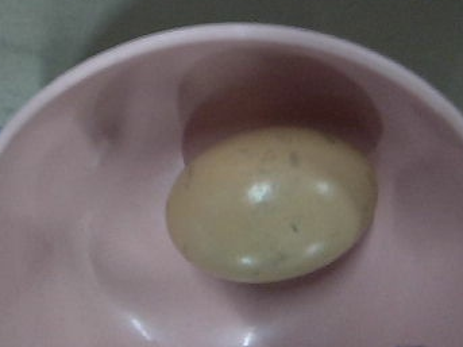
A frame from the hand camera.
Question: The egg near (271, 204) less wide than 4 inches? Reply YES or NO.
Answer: YES

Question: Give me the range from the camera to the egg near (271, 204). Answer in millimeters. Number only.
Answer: 169

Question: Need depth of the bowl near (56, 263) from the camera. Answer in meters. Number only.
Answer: 0.194

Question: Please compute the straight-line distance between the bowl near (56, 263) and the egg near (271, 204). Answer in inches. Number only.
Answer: 2.8

